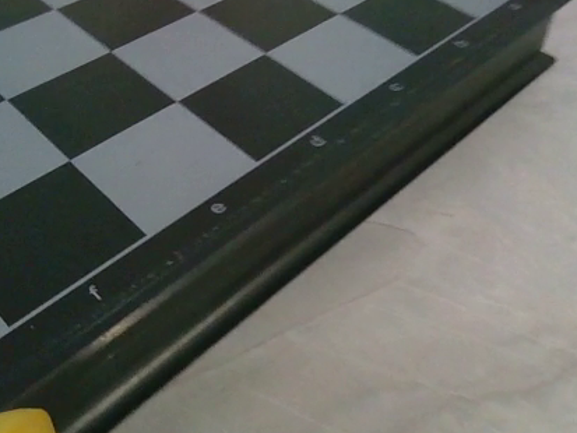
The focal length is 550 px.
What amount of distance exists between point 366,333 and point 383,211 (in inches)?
2.07

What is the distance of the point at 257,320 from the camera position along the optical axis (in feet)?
0.590

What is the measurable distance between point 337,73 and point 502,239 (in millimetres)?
86

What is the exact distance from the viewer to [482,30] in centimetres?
21.4

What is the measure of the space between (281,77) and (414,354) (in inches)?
4.13

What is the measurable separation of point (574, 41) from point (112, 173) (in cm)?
24.6

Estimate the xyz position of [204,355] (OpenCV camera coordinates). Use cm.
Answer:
(-2.6, 4.4, 17.3)

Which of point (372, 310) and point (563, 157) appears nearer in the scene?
point (372, 310)

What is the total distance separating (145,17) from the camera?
22.2 centimetres

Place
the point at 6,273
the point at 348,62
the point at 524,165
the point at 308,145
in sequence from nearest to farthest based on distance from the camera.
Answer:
1. the point at 6,273
2. the point at 308,145
3. the point at 348,62
4. the point at 524,165

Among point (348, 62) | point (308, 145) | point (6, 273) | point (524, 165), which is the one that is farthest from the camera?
point (524, 165)

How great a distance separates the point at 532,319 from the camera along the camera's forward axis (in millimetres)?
176

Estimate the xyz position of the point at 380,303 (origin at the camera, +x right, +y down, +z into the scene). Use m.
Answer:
(0.031, 0.029, 0.183)

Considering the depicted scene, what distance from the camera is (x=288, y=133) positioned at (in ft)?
0.580

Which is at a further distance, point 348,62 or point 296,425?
point 348,62

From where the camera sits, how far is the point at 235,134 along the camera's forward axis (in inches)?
6.97

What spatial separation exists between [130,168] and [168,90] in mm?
38

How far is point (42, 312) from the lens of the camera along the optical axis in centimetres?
13.7

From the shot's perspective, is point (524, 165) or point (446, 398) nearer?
point (446, 398)

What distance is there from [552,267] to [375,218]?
0.066 m

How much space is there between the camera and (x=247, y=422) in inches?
6.24

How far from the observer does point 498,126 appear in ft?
0.783

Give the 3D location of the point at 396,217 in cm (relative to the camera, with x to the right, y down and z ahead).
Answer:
(4.1, 0.0, 20.6)
